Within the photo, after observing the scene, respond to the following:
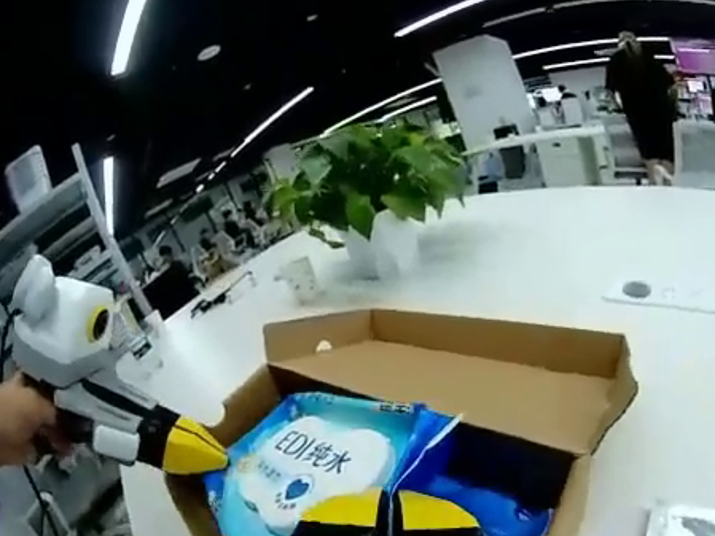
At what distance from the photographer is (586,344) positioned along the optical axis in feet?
0.761

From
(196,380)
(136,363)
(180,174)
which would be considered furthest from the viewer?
(180,174)

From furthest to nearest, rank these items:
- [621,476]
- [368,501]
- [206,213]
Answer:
[206,213]
[621,476]
[368,501]

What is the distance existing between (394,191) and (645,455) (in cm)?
51.0

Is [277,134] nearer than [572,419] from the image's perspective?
No

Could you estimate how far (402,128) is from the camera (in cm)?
58.4

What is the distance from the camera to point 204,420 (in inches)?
17.31

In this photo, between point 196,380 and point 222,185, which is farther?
point 222,185

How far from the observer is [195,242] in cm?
579.4

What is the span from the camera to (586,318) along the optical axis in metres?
0.314

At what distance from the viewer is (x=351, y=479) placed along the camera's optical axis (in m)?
0.129

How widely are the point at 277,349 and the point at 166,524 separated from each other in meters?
0.261

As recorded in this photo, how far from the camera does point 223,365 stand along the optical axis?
59.9 centimetres

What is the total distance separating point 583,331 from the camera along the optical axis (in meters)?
0.235

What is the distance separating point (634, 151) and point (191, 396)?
10.447 feet

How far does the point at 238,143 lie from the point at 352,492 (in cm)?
648.0

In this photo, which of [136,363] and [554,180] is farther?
[554,180]

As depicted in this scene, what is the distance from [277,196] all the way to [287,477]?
0.548m

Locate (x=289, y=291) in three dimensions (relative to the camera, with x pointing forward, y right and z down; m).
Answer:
(0.857, -0.177, 0.059)

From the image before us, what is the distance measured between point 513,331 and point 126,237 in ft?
21.858

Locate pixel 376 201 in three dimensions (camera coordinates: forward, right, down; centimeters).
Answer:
(56.5, 3.1, -11.4)

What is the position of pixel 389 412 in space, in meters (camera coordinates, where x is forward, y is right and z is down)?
(0.157, 0.016, 0.072)

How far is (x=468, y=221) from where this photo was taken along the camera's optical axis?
0.814 metres
